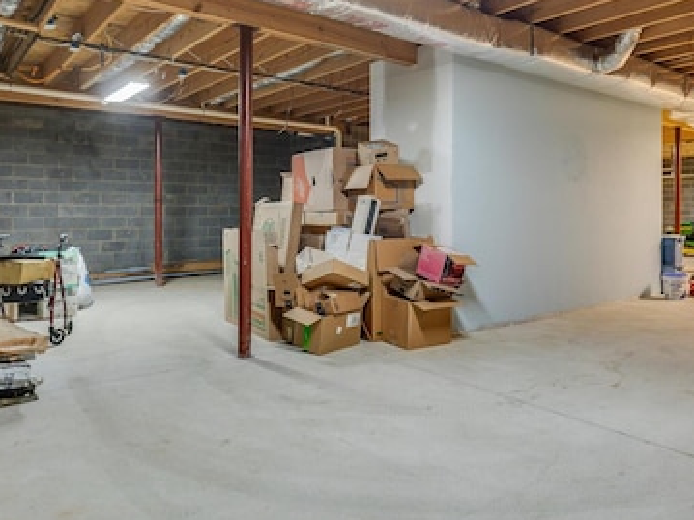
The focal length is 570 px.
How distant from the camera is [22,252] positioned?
5410 mm

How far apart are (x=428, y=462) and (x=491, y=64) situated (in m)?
3.61

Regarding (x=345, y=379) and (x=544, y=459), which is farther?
(x=345, y=379)

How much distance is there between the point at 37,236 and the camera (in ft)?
26.2

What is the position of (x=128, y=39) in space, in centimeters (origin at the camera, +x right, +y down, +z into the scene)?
(-190, -195, 514)

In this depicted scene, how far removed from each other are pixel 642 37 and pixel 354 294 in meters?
3.47

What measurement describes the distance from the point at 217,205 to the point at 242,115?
540cm

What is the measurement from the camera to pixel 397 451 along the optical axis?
8.18 feet

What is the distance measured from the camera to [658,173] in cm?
661

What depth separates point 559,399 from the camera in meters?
3.08

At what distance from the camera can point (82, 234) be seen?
27.2 feet

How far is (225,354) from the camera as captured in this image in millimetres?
4259

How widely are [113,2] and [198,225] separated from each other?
5174 millimetres

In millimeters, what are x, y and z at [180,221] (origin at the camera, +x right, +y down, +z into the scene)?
(-2502, -621, 9078)

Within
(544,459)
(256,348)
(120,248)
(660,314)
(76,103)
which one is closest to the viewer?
(544,459)

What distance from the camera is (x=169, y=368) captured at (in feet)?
13.0

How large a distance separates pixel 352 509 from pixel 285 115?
7.41m

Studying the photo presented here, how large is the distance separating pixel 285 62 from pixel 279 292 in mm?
2678

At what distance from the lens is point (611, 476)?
2176 millimetres

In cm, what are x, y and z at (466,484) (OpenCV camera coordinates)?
(46, 84, 218)

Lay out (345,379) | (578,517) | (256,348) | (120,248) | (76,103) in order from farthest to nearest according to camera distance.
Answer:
(120,248)
(76,103)
(256,348)
(345,379)
(578,517)

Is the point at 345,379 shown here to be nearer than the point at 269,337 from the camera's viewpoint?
Yes

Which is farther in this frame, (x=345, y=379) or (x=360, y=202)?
(x=360, y=202)
